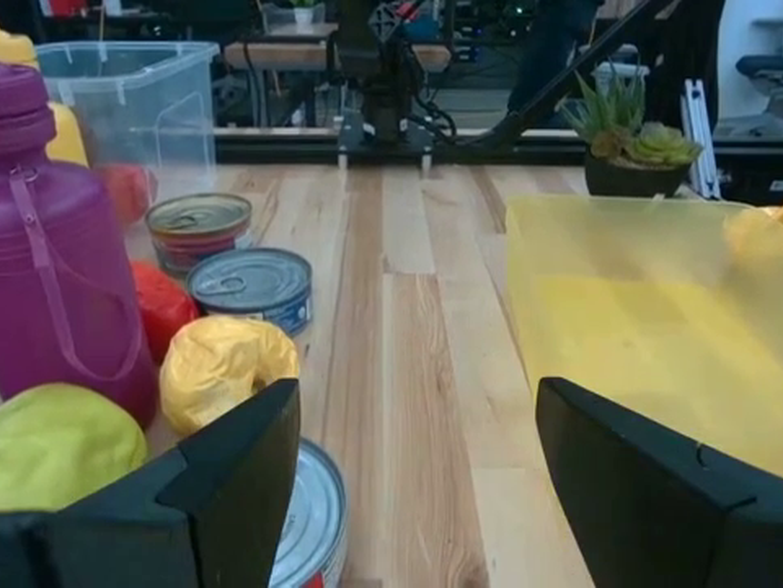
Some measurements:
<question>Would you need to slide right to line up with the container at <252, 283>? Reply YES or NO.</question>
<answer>NO</answer>
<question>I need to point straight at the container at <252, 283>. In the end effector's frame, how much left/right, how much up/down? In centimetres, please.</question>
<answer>You'd move 10 centimetres left and 6 centimetres down.</answer>
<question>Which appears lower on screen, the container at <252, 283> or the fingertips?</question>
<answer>The fingertips are lower in the frame.</answer>
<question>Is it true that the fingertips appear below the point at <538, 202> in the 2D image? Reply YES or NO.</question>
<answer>YES.</answer>
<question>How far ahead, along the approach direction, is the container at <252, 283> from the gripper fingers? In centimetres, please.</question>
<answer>The container at <252, 283>: 25 centimetres.</answer>
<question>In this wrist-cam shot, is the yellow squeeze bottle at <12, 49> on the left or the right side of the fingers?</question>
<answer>I'd say left.</answer>
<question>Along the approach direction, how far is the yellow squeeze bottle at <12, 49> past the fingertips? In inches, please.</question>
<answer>Close to 10 inches.</answer>
